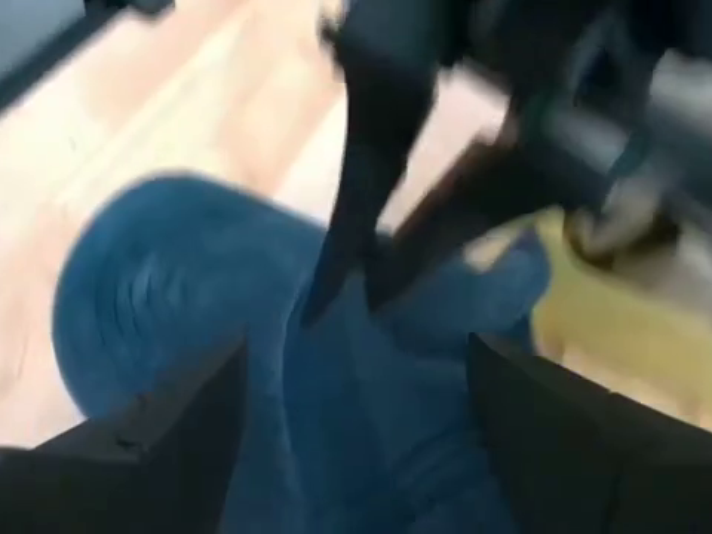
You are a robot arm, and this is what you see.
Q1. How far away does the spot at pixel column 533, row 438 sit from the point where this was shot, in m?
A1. 0.082 m.

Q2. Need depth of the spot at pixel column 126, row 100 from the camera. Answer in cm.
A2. 27.5 cm.

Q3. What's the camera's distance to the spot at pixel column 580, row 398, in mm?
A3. 77 mm.

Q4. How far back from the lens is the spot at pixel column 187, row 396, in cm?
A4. 6.9 cm.

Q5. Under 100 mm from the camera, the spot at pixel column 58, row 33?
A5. Nope.

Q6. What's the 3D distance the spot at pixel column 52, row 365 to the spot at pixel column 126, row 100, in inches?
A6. 6.3 in.

